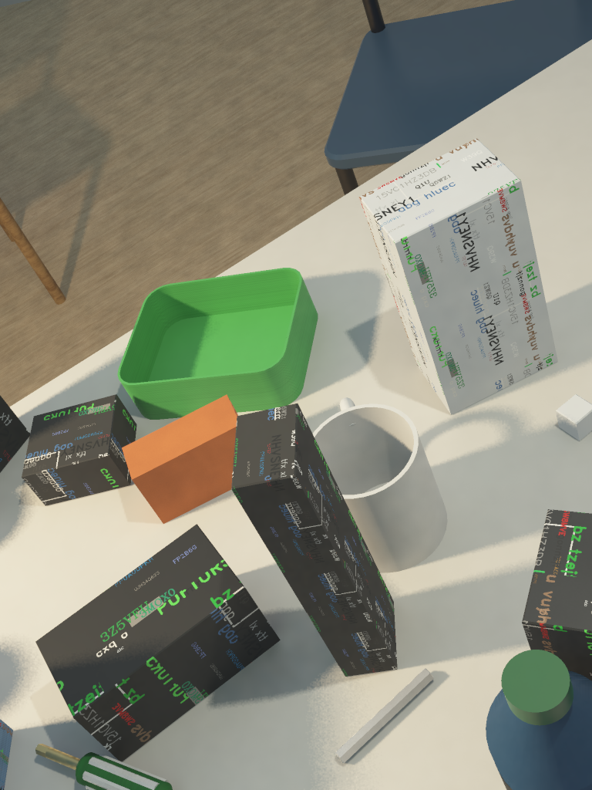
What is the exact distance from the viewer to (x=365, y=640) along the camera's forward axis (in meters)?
0.634

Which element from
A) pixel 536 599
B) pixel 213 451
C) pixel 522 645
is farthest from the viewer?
pixel 213 451

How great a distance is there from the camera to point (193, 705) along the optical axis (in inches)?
27.11

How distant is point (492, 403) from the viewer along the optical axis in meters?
0.783

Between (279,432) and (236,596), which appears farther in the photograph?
(236,596)

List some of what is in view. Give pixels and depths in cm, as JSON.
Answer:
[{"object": "mug", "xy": [372, 461], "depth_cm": 74.2}, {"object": "box", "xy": [314, 538], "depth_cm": 55.5}]

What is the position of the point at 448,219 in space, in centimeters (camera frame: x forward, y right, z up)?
(67.0, 10.0, 11.5)

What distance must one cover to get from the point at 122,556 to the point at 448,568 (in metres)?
0.261

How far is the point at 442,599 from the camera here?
0.684m

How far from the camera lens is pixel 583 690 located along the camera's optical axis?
472mm

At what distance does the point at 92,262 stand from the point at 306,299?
1.782 meters

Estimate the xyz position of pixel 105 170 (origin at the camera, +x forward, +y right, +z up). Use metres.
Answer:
(2.866, -0.534, 0.632)

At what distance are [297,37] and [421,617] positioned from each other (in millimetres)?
2640

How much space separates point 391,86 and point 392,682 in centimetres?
135.3

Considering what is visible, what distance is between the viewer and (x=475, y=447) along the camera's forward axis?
2.497 ft

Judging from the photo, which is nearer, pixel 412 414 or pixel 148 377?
pixel 412 414

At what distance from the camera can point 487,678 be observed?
0.637 m

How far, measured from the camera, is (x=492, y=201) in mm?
672
